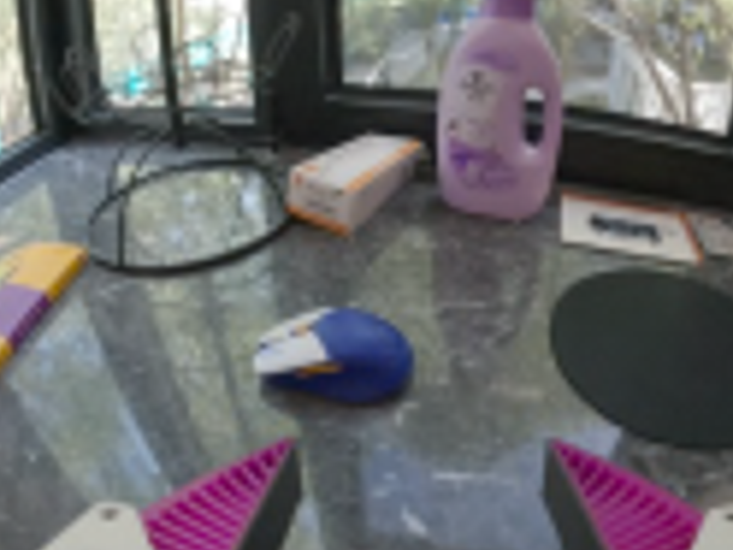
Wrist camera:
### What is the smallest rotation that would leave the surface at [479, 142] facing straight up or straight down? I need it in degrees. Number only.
88

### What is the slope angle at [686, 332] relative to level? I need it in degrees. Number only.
1

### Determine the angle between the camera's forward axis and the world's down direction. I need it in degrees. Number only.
56

